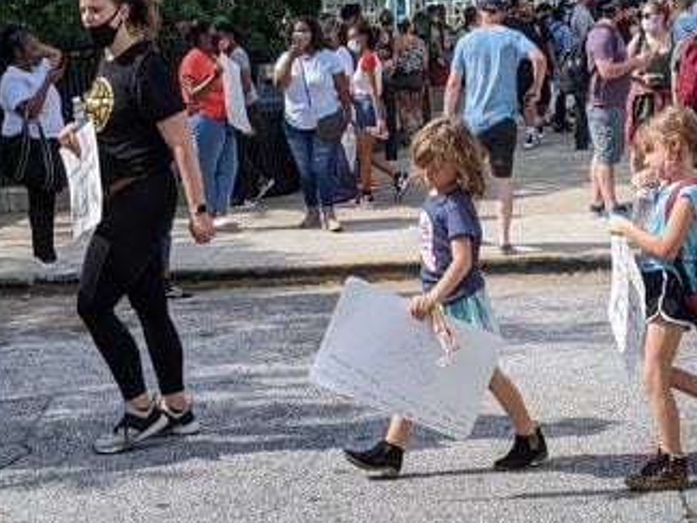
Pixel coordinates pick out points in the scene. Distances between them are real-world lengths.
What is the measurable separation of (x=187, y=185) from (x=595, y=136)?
5.90 m

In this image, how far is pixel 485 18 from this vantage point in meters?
10.7

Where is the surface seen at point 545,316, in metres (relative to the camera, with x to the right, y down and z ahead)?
(1.13, 0.31, 8.92)

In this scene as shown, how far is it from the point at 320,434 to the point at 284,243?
528 centimetres

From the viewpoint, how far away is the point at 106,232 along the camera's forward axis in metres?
6.13

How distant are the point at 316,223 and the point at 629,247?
726cm

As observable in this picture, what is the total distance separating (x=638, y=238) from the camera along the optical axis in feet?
17.3

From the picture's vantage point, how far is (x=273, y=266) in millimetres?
10630

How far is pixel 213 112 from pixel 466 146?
661 centimetres

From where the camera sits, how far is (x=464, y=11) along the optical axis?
20.9 m

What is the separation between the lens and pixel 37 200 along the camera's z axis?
10.7 meters

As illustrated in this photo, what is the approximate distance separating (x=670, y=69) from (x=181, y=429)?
5.48 metres

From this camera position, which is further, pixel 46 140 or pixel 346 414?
pixel 46 140

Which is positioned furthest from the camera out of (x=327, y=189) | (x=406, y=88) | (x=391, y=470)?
(x=406, y=88)

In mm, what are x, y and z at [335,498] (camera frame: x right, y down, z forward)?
(-44, 833, 5514)

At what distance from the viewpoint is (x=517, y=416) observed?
5.68 m

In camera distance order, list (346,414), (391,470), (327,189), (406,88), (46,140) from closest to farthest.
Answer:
(391,470), (346,414), (46,140), (327,189), (406,88)

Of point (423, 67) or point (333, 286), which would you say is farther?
point (423, 67)

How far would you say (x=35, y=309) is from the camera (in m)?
9.91

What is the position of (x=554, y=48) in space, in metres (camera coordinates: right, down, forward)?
(2.61, -2.71, 19.81)

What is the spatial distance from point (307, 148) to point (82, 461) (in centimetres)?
648

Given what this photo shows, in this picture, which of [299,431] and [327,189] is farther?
[327,189]

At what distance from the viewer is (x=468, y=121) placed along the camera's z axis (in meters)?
10.4
